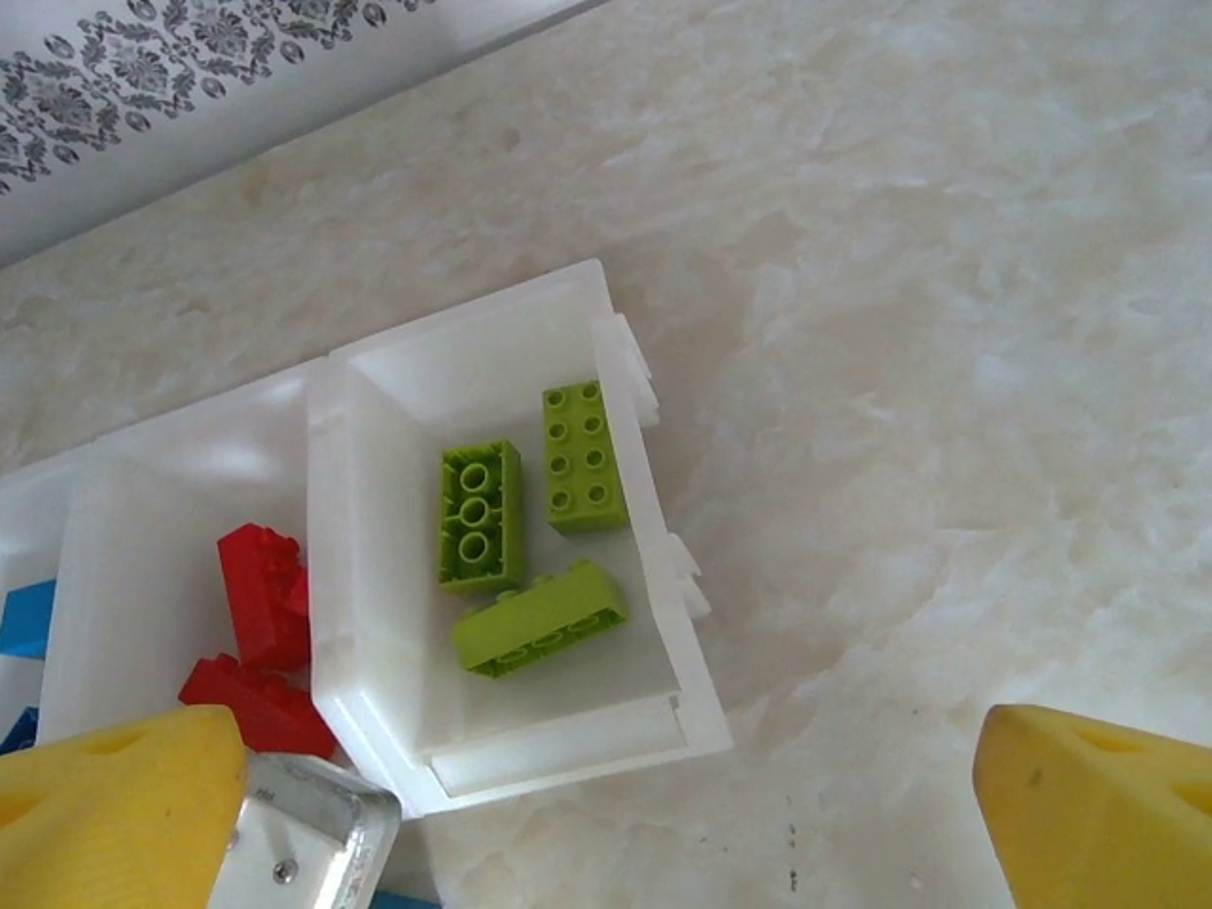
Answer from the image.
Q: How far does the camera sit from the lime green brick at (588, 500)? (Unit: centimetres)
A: 30.9 centimetres
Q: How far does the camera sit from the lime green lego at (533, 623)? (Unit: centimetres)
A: 28.5 centimetres
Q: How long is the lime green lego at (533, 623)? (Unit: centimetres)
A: 6.6 centimetres
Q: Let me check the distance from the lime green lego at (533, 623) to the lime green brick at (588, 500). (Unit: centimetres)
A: 5.6 centimetres
